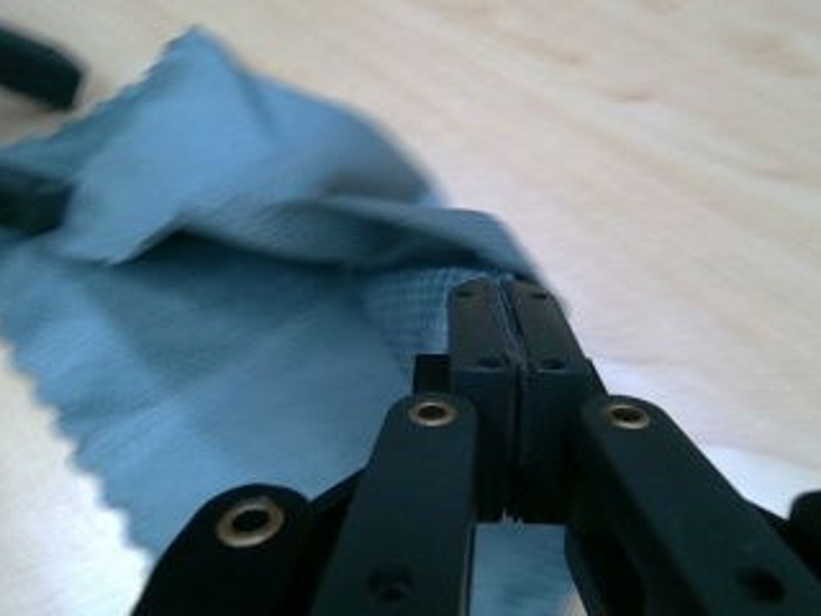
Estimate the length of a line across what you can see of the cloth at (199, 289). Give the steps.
Real size ~ 13.8 cm
Edge pixels: (36, 390), (405, 162)
Size in pixels = sqrt((405 - 36)**2 + (390 - 162)**2) = 434 px
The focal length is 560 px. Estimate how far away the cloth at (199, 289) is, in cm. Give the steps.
Depth = focal length * real size / size in pixels = 560 * 13.8 / 434 = 17.8 cm
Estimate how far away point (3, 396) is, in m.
0.16
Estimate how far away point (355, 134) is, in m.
0.21
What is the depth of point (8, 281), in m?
0.18
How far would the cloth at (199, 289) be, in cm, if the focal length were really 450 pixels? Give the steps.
Depth = focal length * real size / size in pixels = 450 * 13.8 / 434 = 14.3 cm
